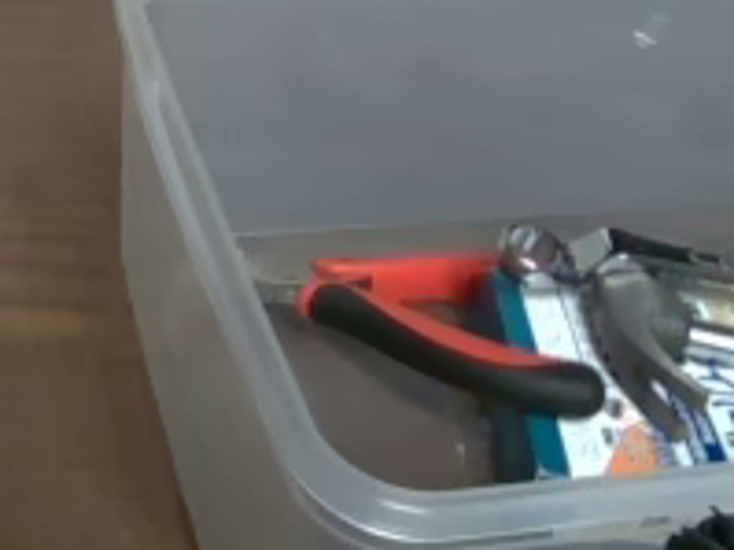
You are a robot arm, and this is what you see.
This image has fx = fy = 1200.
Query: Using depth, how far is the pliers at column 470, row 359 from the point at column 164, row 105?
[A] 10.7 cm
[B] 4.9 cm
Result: [A] 10.7 cm
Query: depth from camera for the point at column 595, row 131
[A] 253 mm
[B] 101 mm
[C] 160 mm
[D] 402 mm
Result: [D] 402 mm
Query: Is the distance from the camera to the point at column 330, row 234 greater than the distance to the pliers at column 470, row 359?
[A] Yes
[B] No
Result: [A] Yes
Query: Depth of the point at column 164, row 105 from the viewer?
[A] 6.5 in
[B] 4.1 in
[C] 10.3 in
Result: [C] 10.3 in
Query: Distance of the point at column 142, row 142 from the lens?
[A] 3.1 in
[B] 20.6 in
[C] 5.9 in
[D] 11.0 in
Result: [D] 11.0 in
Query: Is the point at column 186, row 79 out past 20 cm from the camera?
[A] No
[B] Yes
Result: [B] Yes
